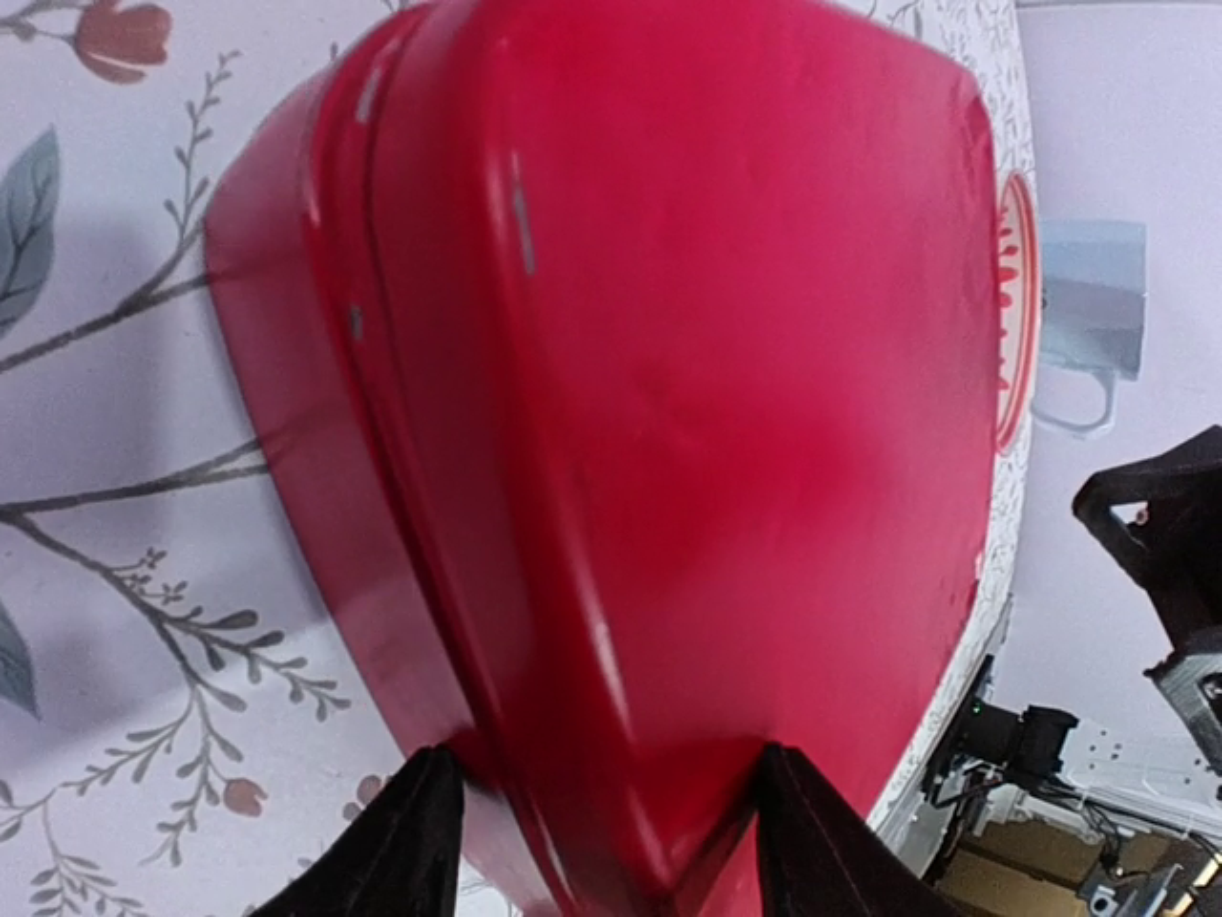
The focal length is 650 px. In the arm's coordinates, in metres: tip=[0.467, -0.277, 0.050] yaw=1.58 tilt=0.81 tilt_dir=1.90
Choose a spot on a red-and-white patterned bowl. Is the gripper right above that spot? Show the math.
Red-and-white patterned bowl: at (1016, 339)
Going straight down, the gripper lands at: (607, 778)
Gap right in the picture ≈ 0.267 m
Gap up in the picture ≈ 0.065 m
Picture right, in the arm's axes = (cos(yaw), sin(yaw)) = (cos(1.58), sin(1.58)) = (-0.009, 1.000)
Picture up, in the arm's axes = (-sin(yaw), cos(yaw)) = (-1.000, -0.009)
Move = gap right × picture right + gap up × picture up = 0.267 × (-0.009, 1.000) + 0.065 × (-1.000, -0.009) = (-0.067, 0.266) m
Target = tip + move = (0.467, -0.277) + (-0.067, 0.266) = (0.400, -0.011) m
Distance to move = √((-0.067)² + 0.266²) = 0.274 m
Lined up (within 0.02 m)? 0.274 ≥ 0.02, so no
